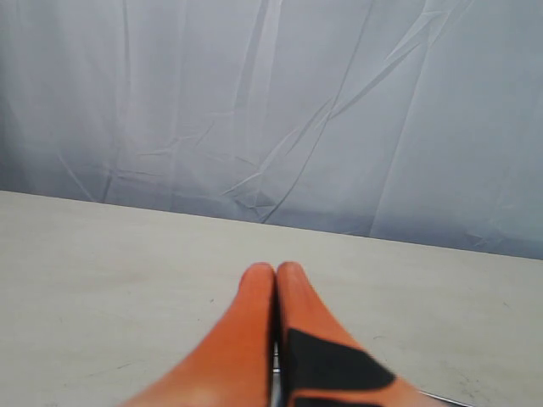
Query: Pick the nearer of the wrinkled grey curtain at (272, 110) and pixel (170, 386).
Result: Pixel (170, 386).
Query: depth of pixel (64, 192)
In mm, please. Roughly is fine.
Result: About 705 mm.
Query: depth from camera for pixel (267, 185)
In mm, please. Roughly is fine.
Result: About 739 mm.
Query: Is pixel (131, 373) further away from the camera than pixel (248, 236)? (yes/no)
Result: No.
